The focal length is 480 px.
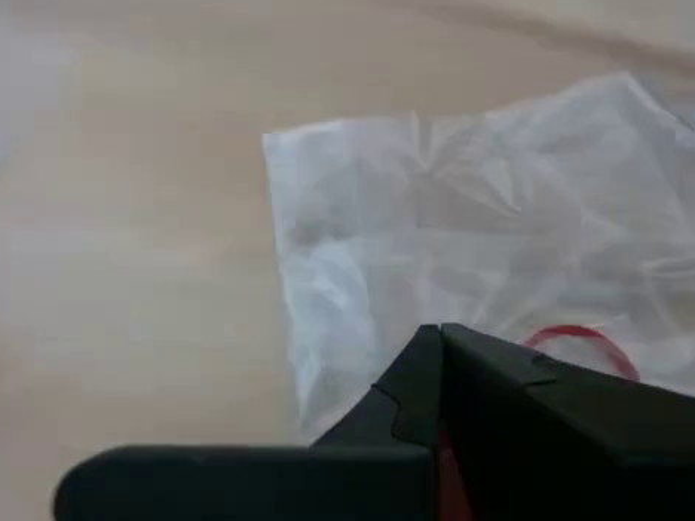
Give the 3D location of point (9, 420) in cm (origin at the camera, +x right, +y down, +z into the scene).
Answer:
(-7.8, 3.7, 11.9)

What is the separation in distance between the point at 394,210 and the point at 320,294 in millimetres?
28

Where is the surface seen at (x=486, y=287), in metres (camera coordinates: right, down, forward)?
(0.033, 0.006, 0.111)

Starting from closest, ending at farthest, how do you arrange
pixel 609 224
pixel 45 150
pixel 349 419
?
pixel 349 419 < pixel 609 224 < pixel 45 150

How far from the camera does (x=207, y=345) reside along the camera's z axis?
0.115m

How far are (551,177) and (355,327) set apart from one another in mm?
62

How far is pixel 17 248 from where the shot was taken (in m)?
0.132

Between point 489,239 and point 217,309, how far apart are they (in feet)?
0.220

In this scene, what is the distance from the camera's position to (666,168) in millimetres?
115

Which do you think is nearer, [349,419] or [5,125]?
[349,419]

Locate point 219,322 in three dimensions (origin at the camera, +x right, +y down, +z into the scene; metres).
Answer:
(-0.030, 0.015, 0.116)

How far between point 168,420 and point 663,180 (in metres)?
0.133

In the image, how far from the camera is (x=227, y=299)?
11.7 centimetres

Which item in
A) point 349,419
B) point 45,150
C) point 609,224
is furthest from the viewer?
point 45,150

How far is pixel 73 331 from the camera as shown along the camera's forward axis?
12.3 centimetres

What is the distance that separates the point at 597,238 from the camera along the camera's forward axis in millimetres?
111

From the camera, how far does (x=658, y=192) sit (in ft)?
0.373

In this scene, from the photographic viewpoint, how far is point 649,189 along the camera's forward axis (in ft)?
0.375

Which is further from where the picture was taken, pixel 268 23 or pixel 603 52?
pixel 268 23

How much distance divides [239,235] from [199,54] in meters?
0.058

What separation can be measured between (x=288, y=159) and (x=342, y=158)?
1.4 centimetres

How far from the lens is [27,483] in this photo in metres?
0.114
